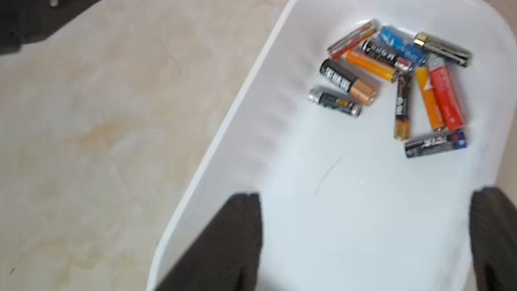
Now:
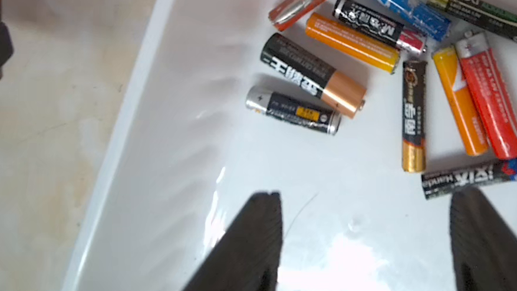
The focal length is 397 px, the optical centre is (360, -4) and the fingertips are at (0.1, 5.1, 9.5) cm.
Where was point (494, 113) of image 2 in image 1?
[446, 100]
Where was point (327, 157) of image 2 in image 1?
[351, 130]
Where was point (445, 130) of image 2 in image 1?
[421, 115]
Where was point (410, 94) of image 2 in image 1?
[401, 91]
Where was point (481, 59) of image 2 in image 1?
[440, 71]
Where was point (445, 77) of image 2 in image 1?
[420, 82]
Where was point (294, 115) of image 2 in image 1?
[334, 103]
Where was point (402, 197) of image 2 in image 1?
[394, 157]
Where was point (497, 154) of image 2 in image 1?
[448, 126]
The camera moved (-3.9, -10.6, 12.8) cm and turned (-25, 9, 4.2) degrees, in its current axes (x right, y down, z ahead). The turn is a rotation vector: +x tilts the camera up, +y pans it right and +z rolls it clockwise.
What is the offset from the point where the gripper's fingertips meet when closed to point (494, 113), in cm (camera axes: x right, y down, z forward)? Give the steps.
In image 1: (446, 100)
Lens distortion: small
Corrected for the turn = (446, 100) rotated by (25, -9, -4.2) degrees = (381, -81)
Shift in y = -81 - 113 = -194 px
Pixels from centre = -81 - (-4) = -77 px
Depth = (focal length × move down - pixels from centre × move ahead) / shift = (397 × (-10.6) - (-77) × 12.8) / (-194) = (-4208.2 - (-985.6)) / (-194) = -3222.6 / (-194) = 16.6 cm
Right of the camera ≈ 5.6 cm
Down from the camera ≈ 4.5 cm
From the fingertips = (right, down, depth) - fingertips = (5.6, 4.5, 16.6) - (0.1, 5.1, 9.5) = (5.5, -0.6, 7.1) cm
Would closing now pinch that exact spot? no
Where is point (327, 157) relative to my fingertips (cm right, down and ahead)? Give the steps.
In image 1: (351, 130)
Lens distortion: small
Corrected for the turn = (351, 130) rotated by (25, -9, -4.2) degrees = (292, -45)
Shift in y = -45 - 157 = -202 px
Pixels from centre = -45 - (-4) = -41 px
Depth = (focal length × move down - pixels from centre × move ahead) / shift = (397 × (-10.6) - (-41) × 12.8) / (-202) = (-4208.2 - (-524.8)) / (-202) = -3683.4 / (-202) = 18.2 cm
Right of the camera ≈ -1.5 cm
Down from the camera ≈ 6.9 cm
From the fingertips = (right, down, depth) - fingertips = (-1.5, 6.9, 18.2) - (0.1, 5.1, 9.5) = (-1.6, 1.8, 8.7) cm
Would closing now pinch that exact spot? no
